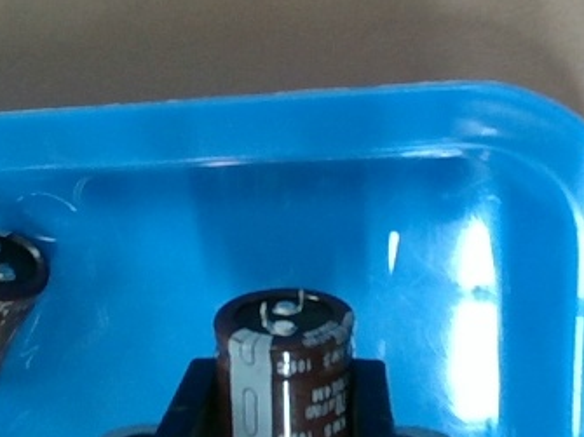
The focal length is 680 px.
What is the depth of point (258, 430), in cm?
13.2
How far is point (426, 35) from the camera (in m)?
0.166
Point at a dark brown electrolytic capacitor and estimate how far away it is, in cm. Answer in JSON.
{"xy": [285, 411], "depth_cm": 13.0}
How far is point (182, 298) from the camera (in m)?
0.196
